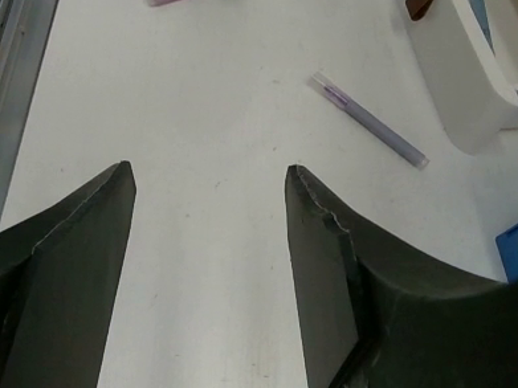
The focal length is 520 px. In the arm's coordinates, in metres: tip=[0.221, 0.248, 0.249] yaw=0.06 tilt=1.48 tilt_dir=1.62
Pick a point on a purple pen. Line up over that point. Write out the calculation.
Purple pen: pixel (331, 92)
Going straight down, the gripper lands at: (181, 337)
Error right in the image ≈ 0.117 m
Error up in the image ≈ 0.199 m
Image right, in the arm's axes = (cos(yaw), sin(yaw)) = (cos(0.06), sin(0.06)) = (0.998, 0.060)
Image up, in the arm's axes = (-sin(yaw), cos(yaw)) = (-0.060, 0.998)
Move = error right · image right + error up · image up = 0.117 · (0.998, 0.060) + 0.199 · (-0.060, 0.998) = (0.105, 0.206) m
Target = tip + move = (0.221, 0.248) + (0.105, 0.206) = (0.326, 0.454) m
Length of the move = √(0.105² + 0.206²) = 0.231 m
Already lined up (within 0.02 m)? 0.231 ≥ 0.02, so no
